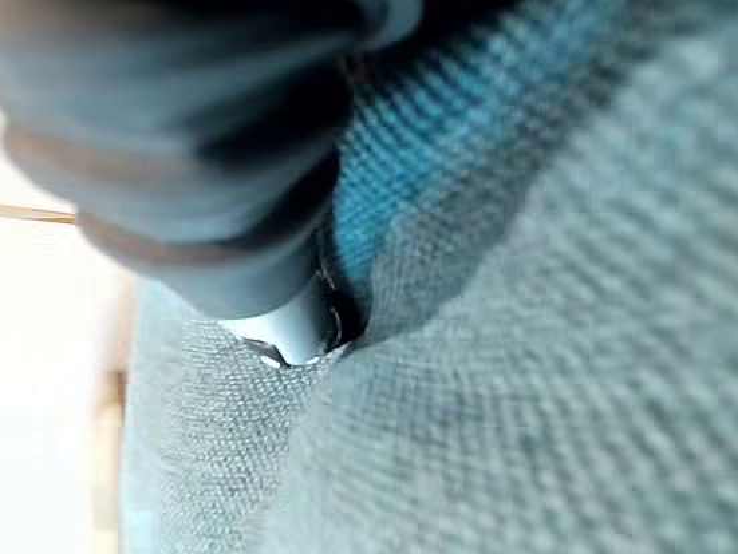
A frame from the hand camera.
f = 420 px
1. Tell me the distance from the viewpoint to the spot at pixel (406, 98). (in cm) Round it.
7 cm.
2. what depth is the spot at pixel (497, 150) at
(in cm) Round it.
7 cm.
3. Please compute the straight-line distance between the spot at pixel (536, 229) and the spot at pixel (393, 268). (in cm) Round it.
3 cm.
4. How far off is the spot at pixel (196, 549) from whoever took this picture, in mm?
116 mm.
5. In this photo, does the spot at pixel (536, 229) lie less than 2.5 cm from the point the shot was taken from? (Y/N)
N.
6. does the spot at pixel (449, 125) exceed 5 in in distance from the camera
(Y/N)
N.
